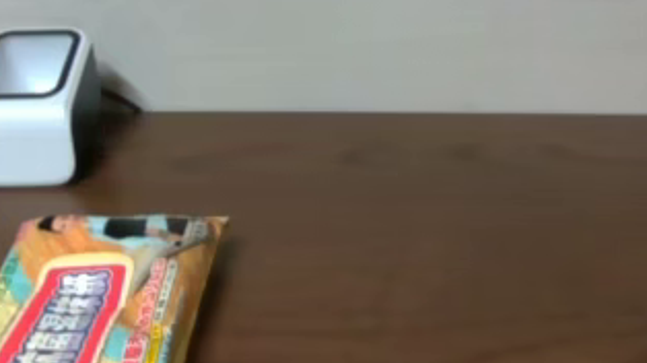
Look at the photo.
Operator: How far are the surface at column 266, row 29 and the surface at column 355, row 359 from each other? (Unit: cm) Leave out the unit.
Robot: 34.0
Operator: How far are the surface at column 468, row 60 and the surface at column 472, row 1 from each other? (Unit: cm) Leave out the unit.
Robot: 5.2
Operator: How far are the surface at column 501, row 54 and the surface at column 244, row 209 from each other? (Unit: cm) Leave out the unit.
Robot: 27.5
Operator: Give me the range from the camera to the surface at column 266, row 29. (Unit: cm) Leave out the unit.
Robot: 58.6
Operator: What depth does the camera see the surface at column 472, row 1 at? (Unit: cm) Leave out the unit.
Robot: 56.7
